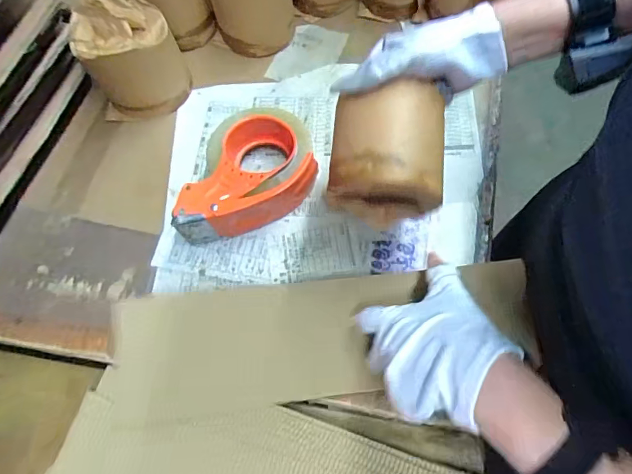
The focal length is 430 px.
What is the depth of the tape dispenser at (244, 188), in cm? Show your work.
Edge pixels: (181, 187), (313, 187)
Actual span ≈ 14.7 cm
Apparent span = 313 - 181 = 132 px
Depth = focal length * actual span / apparent span = 430 * 14.7 / 132 = 47.9 cm
